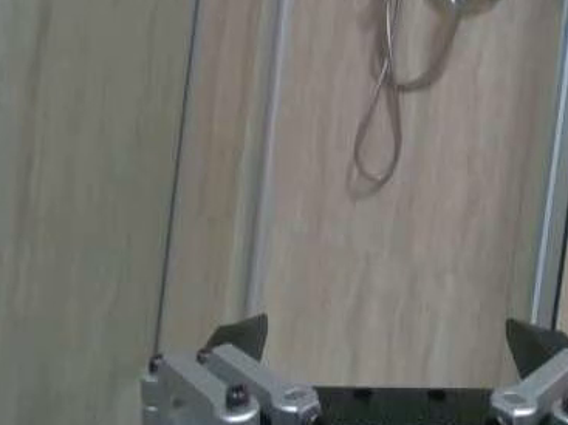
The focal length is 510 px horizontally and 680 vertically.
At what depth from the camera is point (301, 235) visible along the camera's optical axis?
141.7 cm

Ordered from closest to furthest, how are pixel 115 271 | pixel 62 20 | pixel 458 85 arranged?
pixel 62 20
pixel 115 271
pixel 458 85

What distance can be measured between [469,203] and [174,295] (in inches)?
29.78

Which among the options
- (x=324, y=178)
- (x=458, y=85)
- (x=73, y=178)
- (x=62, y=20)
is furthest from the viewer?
(x=324, y=178)

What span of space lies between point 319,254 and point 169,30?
580 mm

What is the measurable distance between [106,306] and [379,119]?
73.1cm

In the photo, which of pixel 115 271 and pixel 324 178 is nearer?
pixel 115 271

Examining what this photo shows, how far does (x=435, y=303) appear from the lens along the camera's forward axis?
127.3 centimetres

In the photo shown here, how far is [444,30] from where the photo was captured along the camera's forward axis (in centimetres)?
126.2

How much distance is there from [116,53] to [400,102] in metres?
0.69

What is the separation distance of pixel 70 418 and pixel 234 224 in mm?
574

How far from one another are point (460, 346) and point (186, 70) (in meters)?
0.84

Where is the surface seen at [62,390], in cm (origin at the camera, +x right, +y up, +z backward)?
(-39.5, -24.1, -101.7)

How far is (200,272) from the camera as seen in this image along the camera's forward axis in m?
1.39

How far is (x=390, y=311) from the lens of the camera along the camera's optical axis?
51.91 inches

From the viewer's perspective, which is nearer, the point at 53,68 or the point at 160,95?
the point at 53,68

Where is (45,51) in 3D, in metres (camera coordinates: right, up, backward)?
(-0.375, 0.196, -0.866)

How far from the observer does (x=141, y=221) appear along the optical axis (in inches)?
45.40

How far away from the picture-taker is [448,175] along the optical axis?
1260 mm

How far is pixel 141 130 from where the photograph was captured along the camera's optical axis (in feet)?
3.65

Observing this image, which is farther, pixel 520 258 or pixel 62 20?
pixel 520 258

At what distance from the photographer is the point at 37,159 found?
885 mm

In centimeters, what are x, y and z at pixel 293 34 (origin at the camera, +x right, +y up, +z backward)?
(3.0, 36.5, -136.6)
